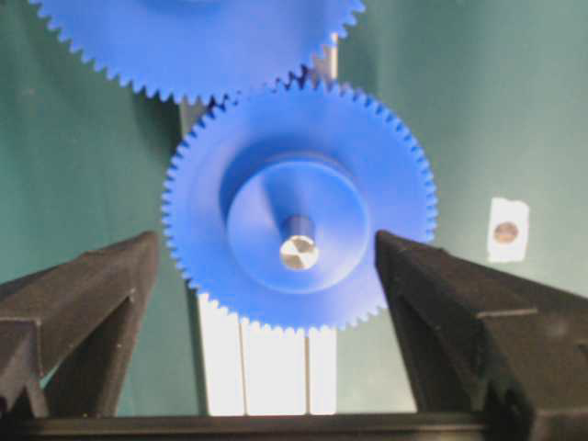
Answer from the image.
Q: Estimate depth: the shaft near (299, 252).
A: Roughly 19.1 cm.
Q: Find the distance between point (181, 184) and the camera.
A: Roughly 21.2 cm from the viewpoint.
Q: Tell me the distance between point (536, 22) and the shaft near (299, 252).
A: Approximately 14.1 cm.
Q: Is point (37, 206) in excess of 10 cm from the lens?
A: yes
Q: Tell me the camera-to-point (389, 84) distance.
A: 24.7 cm, roughly.
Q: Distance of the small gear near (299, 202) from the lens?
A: 20.3 cm or so.
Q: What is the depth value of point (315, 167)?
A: 19.8 cm, roughly.
